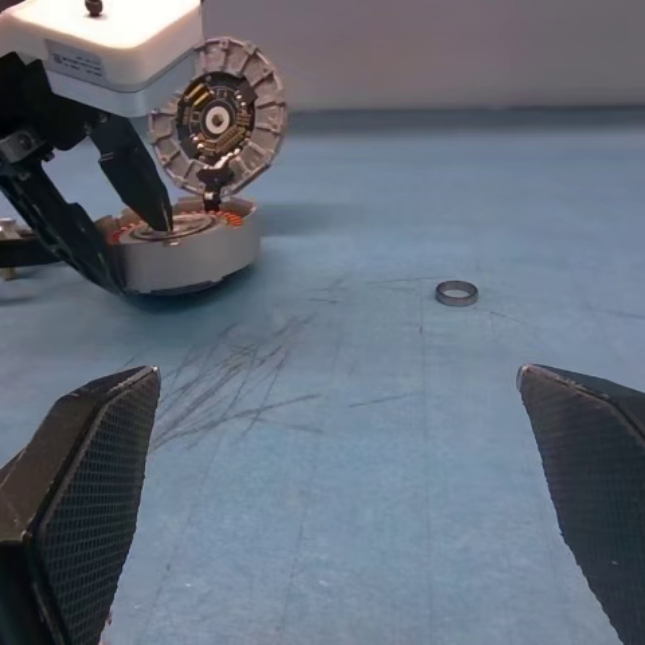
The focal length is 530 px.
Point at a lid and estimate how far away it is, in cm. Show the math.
Position in the image: (226, 120)
Edges: (177, 186), (266, 59)
Size in the image = sqrt((266 - 177)^2 + (186 - 59)^2) = 155 px
Actual size ≈ 9.4 cm
Depth = focal length * actual size / size in the image = 530 * 9.4 / 155 = 32.1 cm
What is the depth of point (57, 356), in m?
0.266
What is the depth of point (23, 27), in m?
0.178
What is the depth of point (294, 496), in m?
0.184
